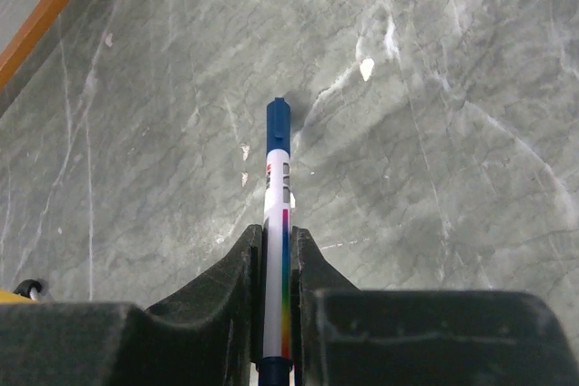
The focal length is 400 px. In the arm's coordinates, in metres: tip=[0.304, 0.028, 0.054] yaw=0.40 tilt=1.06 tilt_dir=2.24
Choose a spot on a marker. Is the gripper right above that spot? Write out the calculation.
Marker: at (274, 366)
Going straight down, the gripper lands at: (281, 238)
Gap right in the image ~ 0.019 m
Gap up in the image ~ -0.033 m
Image right, in the arm's axes = (cos(yaw), sin(yaw)) = (cos(0.40), sin(0.40)) = (0.921, 0.389)
Image up, in the arm's axes = (-sin(yaw), cos(yaw)) = (-0.389, 0.921)
Move = gap right * image right + gap up * image up = 0.019 * (0.921, 0.389) + (-0.033) * (-0.389, 0.921) = (0.030, -0.023) m
Target = tip + move = (0.304, 0.028) + (0.030, -0.023) = (0.334, 0.005) m
Length of the move = sqrt(0.030**2 + (-0.023)**2) = 0.038 m
Lined up (within 0.02 m)? 0.038 >= 0.02, so no
